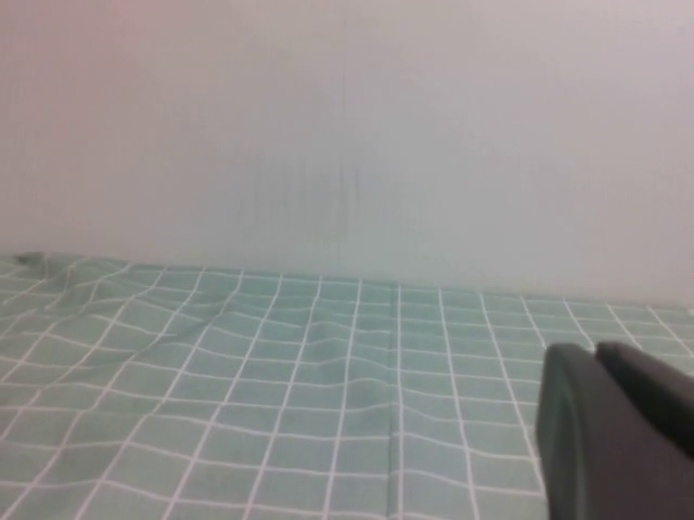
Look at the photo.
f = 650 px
What distance separates the spot at (518, 252) from the camera?

around 76.4 cm

Not the pixel distance, the real one: how far is the spot at (518, 252) from the spot at (445, 267)?

around 8.6 cm

distance from the spot at (175, 25) to the spot at (527, 38)?

around 36.6 cm

closer to camera: the spot at (527, 38) or the spot at (445, 267)?

the spot at (527, 38)

Please tell me the depth of the spot at (175, 25) as seen from the camera.

around 69.9 cm

What is the depth value of the spot at (606, 120)?

around 69.2 cm

